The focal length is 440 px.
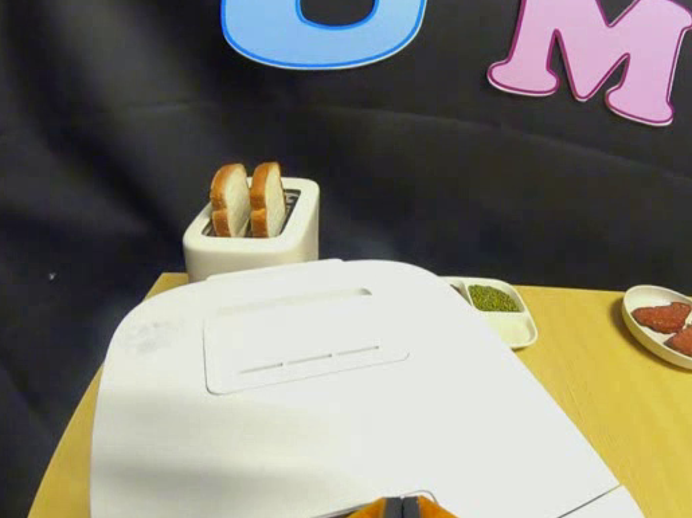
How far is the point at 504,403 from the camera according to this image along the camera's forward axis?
184 mm

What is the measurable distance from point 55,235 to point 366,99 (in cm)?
54.3

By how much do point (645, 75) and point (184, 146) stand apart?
71.2cm

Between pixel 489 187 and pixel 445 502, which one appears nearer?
pixel 445 502

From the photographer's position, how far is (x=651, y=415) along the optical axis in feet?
1.250

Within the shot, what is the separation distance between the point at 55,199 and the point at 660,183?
3.261 ft

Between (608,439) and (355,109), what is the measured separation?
566mm

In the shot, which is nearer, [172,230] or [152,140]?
[152,140]

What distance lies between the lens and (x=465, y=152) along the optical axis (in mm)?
606

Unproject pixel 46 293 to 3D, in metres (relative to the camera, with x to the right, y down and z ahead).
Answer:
(-0.549, 0.042, 0.644)

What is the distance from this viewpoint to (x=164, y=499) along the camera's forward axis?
0.137m

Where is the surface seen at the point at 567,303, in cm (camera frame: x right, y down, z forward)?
(35.2, 7.2, 61.6)

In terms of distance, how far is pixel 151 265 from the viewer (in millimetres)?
667

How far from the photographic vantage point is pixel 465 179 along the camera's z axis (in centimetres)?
62.8

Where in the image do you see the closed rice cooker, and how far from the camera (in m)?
(327, 424), 0.177 m

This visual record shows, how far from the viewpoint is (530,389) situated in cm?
19.1

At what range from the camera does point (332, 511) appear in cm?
13.6

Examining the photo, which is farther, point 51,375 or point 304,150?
point 51,375
